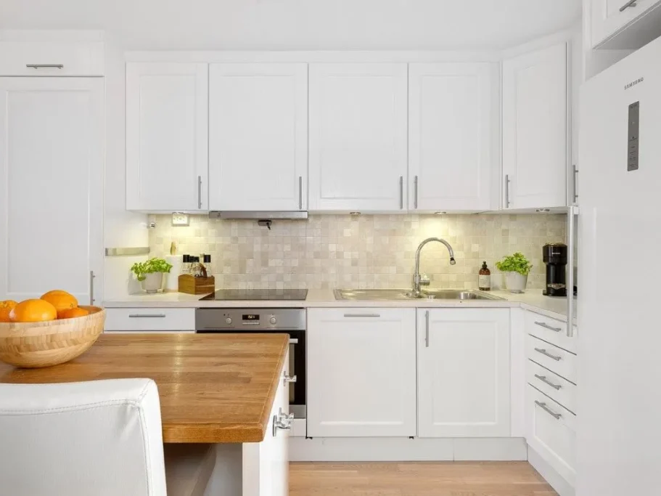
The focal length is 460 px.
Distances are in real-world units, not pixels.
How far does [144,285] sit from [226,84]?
137 centimetres

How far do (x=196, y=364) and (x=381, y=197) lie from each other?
1881 mm

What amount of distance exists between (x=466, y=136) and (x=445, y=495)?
2.01 metres

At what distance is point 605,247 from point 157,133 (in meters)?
2.47

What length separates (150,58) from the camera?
285 centimetres

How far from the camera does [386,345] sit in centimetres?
266

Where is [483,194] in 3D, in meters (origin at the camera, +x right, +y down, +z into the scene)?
(0.94, -0.33, 2.88)

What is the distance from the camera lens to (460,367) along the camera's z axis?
2660mm

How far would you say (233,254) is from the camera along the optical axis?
3228 millimetres

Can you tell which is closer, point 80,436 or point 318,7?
point 80,436

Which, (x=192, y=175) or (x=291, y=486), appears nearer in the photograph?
(x=291, y=486)

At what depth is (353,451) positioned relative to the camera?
106 inches

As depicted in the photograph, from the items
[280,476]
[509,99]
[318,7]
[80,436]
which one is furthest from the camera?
[509,99]

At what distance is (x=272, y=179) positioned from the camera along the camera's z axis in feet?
9.40

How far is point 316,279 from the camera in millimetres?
3239

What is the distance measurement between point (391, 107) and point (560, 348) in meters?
1.65

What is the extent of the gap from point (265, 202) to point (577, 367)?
6.14 feet

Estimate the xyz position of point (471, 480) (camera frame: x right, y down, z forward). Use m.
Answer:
(0.75, 1.24, 2.49)

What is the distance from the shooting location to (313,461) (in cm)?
269

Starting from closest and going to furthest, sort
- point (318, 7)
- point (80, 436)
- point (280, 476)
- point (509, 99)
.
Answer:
point (80, 436), point (280, 476), point (318, 7), point (509, 99)

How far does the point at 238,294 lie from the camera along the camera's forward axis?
2986mm

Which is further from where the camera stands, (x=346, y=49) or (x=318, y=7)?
(x=346, y=49)

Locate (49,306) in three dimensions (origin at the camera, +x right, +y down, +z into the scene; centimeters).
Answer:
(-68, 14, 111)
